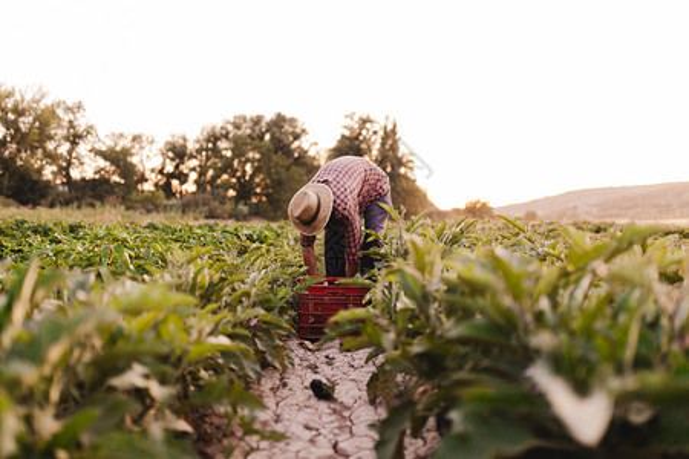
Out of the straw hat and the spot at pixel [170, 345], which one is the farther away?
straw hat

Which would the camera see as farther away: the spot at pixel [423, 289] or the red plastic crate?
red plastic crate

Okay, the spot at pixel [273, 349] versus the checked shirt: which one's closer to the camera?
spot at pixel [273, 349]

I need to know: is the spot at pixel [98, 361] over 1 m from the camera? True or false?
true

